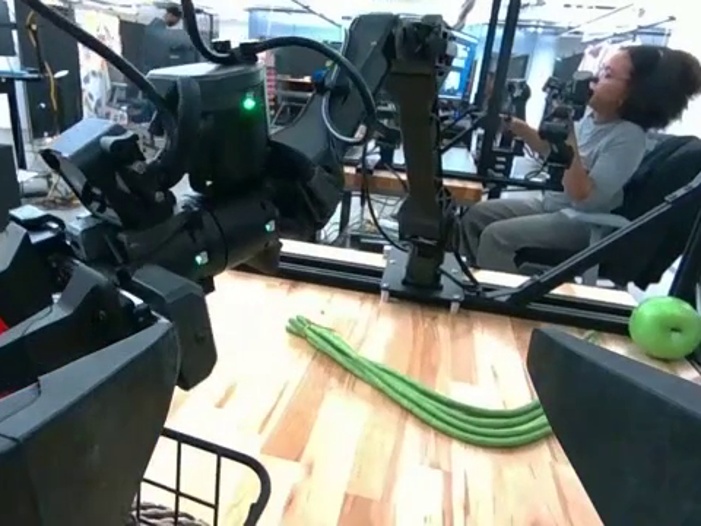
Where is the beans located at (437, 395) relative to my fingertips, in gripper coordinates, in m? Right: 0.110 metres, down: 0.241 metres, forward: 0.324 metres.
